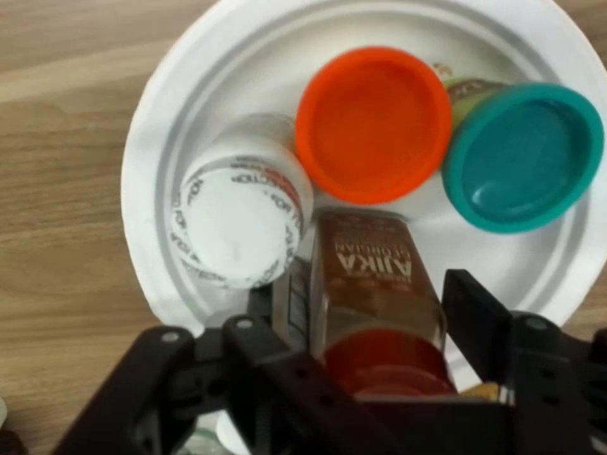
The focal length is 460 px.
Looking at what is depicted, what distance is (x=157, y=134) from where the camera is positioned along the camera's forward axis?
19.1 centimetres

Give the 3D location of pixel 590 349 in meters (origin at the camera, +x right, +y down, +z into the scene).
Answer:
(0.072, 0.031, 0.122)

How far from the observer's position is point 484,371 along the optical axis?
0.138 meters

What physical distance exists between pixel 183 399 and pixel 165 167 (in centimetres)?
11.8

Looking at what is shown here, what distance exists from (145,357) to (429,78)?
11.3 cm

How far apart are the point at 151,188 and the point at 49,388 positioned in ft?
0.576

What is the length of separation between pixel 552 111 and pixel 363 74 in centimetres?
6.1

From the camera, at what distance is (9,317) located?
26.2 cm

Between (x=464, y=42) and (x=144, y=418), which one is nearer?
(x=144, y=418)

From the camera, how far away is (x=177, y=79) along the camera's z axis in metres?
0.181

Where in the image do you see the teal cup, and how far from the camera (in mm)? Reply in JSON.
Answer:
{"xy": [523, 157], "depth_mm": 159}

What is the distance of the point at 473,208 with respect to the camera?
163 mm

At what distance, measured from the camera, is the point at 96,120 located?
0.210 metres

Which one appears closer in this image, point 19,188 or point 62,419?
point 19,188

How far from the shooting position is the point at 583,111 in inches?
5.79

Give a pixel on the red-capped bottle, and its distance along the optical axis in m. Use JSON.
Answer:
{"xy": [368, 266], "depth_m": 0.172}

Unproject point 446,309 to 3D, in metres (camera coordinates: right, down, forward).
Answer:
(0.049, 0.029, 0.165)

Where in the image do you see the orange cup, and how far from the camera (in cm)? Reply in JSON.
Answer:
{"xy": [374, 122], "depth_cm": 15.4}

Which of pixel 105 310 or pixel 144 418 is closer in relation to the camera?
pixel 144 418

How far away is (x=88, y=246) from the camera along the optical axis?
24.0 cm
